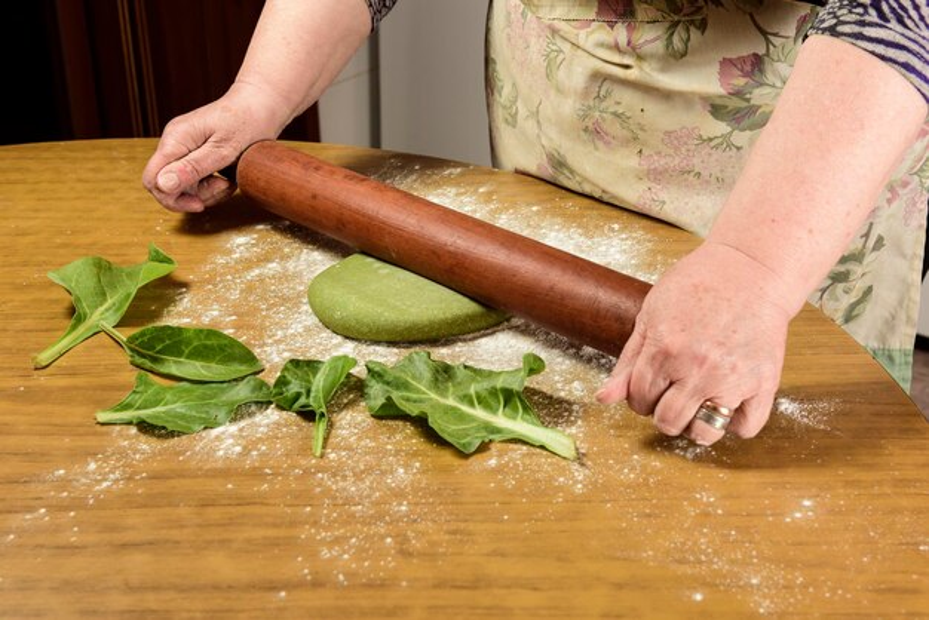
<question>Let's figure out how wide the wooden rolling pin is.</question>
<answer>approximately 49 mm</answer>
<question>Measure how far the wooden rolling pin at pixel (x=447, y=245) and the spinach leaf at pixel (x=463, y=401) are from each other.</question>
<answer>approximately 137 mm</answer>
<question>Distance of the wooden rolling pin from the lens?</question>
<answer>approximately 985 mm</answer>
